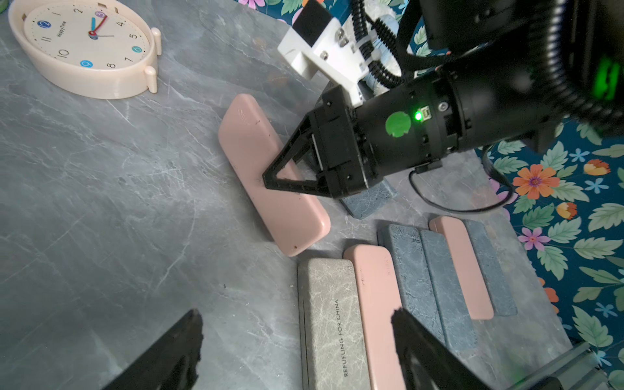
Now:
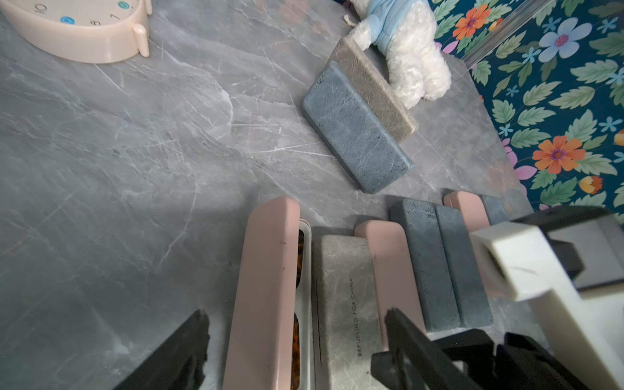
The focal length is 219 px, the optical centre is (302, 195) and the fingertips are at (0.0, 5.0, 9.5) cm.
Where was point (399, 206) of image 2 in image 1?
[385, 231]
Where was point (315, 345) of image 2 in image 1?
[303, 368]
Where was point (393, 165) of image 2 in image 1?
[378, 194]
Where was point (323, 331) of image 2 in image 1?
[310, 353]
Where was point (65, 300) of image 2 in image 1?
[67, 322]
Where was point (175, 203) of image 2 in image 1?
[175, 228]
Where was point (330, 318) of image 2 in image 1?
[316, 340]
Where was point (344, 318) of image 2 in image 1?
[330, 339]
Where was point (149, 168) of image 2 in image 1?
[152, 195]
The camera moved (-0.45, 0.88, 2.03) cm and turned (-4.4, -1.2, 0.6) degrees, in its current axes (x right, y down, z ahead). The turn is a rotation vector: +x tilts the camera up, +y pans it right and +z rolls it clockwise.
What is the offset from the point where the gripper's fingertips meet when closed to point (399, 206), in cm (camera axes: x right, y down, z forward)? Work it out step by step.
In image 1: (385, 231)
Lens distortion: small
Corrected for the turn = (385, 231) rotated by (4.4, 1.2, -0.6) degrees = (390, 213)
Disparity in x = 390 − 399 = -9 px, too small to triangulate
Depth ≈ 31.1 cm
Right of the camera = (x − centre x) × depth ÷ focal length = (399 − 302) × 31.1 ÷ 219 = 13.8 cm
Down from the camera = (y − centre y) × depth ÷ focal length = (206 − 195) × 31.1 ÷ 219 = 1.6 cm
Offset = (right, down, depth) − fingertips = (13.8, 1.6, 31.1) − (0.0, 5.0, 9.5) = (13.8, -3.4, 21.6) cm
Between the fingers? no
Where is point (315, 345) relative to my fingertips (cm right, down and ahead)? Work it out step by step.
In image 1: (303, 368)
Lens distortion: small
Corrected for the turn = (303, 368) rotated by (4.4, 1.2, -0.6) degrees = (309, 342)
Disparity in x = 309 − 315 = -6 px, too small to triangulate
Depth ≈ 21.9 cm
Right of the camera ≈ 1.4 cm
Down from the camera ≈ 14.1 cm
Offset = (right, down, depth) − fingertips = (1.4, 14.1, 21.9) − (0.0, 5.0, 9.5) = (1.4, 9.1, 12.4) cm
Between the fingers? no
